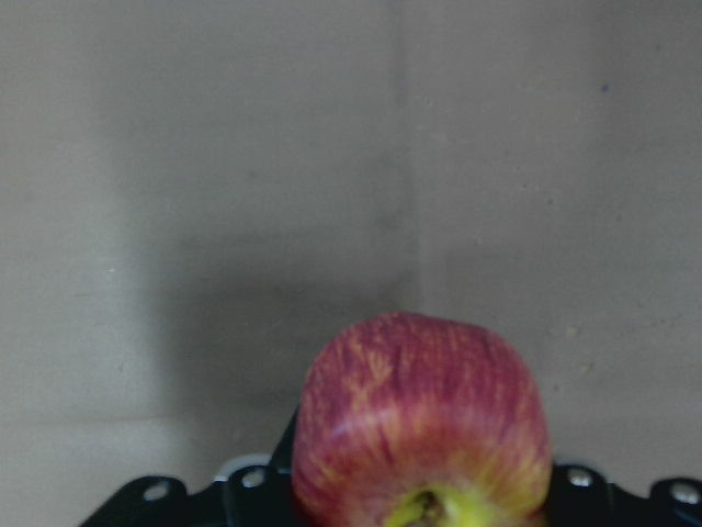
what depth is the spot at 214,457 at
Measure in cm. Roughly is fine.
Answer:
The camera is 18 centimeters from the spot at 214,457.
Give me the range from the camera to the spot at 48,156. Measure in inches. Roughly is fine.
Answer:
Approximately 7 inches.
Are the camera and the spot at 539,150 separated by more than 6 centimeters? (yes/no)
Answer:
Yes.
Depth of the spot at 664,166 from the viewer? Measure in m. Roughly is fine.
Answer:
I'd estimate 0.15 meters.
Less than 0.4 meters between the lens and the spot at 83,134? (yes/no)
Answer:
Yes.
